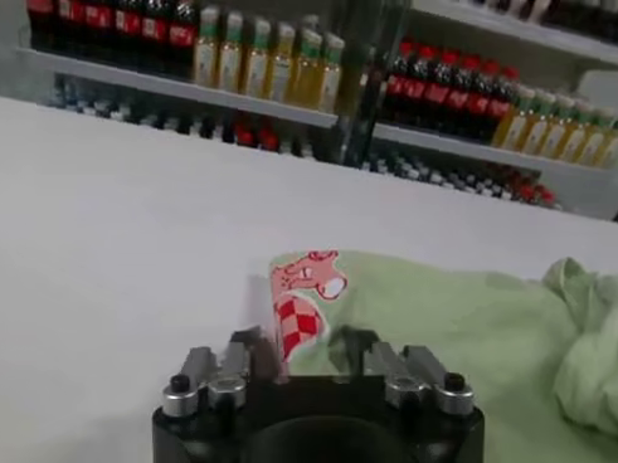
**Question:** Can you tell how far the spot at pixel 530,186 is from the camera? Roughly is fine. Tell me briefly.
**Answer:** I'd estimate 1.50 m.

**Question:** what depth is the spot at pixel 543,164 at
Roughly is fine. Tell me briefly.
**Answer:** Around 1.40 m.

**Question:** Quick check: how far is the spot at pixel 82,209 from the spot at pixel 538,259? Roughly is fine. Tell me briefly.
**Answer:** About 0.47 m.

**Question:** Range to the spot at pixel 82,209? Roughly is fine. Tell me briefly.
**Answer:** Roughly 0.33 m from the viewpoint.

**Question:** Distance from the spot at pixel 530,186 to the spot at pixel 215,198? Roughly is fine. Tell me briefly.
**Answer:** Best guess: 1.41 m.

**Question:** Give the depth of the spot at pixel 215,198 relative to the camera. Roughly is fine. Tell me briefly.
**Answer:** Its depth is about 0.40 m.

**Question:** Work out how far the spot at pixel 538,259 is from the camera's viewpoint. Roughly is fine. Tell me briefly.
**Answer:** That's 0.48 m.

